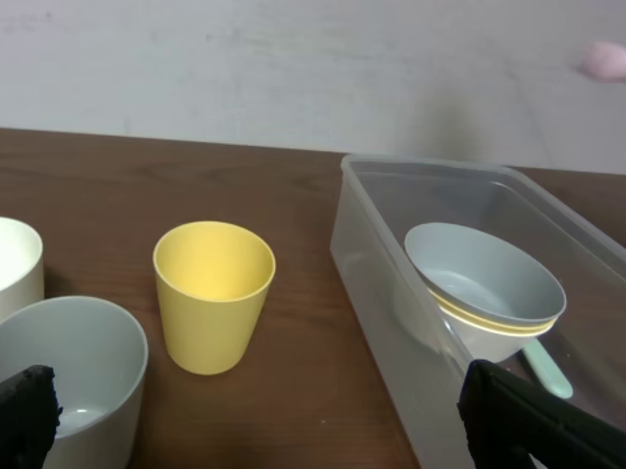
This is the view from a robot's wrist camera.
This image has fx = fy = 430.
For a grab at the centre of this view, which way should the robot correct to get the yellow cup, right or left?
left
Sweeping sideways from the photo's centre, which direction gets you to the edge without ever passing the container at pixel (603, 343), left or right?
left
